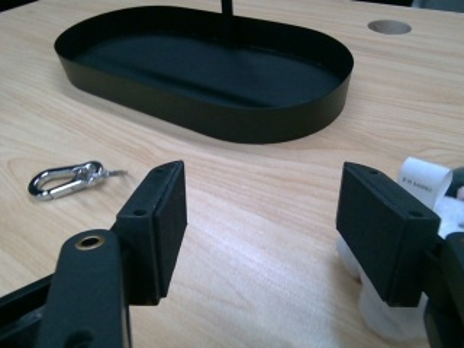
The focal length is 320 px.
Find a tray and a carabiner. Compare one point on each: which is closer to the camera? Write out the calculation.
Tray: at (241, 77), depth ≈ 29.8 cm
Carabiner: at (87, 173), depth ≈ 19.9 cm
Comparison: 19.9 < 29.8
Closer: carabiner
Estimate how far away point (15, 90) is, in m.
0.305
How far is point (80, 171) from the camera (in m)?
0.200
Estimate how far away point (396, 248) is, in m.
0.072
